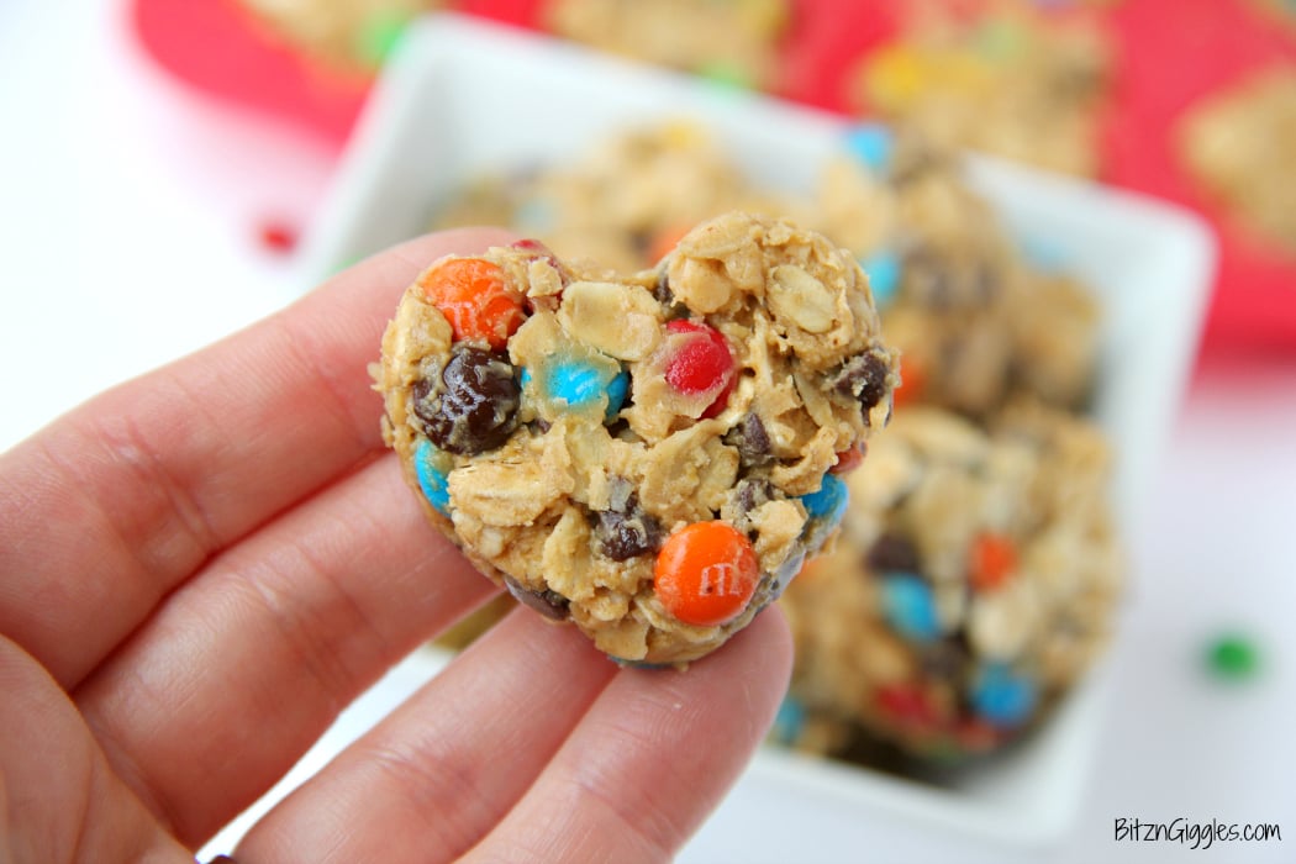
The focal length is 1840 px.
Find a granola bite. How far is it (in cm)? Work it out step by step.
Position in the image: (642, 425)
Edges: (393, 444), (890, 401)
Size in pixels = √((890 − 393)² + (444 − 401)²) = 499 px
True size ≈ 6.0 cm
Depth = focal length × true size ÷ size in pixels = 1840 × 6.0 ÷ 499 = 22.1 cm
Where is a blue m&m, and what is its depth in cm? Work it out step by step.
Position in the image: (579, 384)
Edges: (521, 377), (628, 390)
Size in pixels = √((628 − 521)² + (390 − 377)²) = 108 px
True size ≈ 1.3 cm
Depth = focal length × true size ÷ size in pixels = 1840 × 1.3 ÷ 108 = 22.1 cm
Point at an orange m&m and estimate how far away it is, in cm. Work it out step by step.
Position in the image: (706, 573)
Edges: (667, 610), (746, 537)
Size in pixels = √((746 − 667)² + (610 − 537)²) = 108 px
True size ≈ 1.3 cm
Depth = focal length × true size ÷ size in pixels = 1840 × 1.3 ÷ 108 = 22.1 cm
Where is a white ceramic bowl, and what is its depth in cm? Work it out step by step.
Position in the image: (784, 146)
Edges: (428, 22), (1102, 670)
Size in pixels = √((1102 − 428)² + (670 − 22)²) = 935 px
True size ≈ 18.2 cm
Depth = focal length × true size ÷ size in pixels = 1840 × 18.2 ÷ 935 = 35.8 cm
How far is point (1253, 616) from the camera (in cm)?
37.4
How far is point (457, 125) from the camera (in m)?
0.37
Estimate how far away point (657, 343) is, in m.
0.22
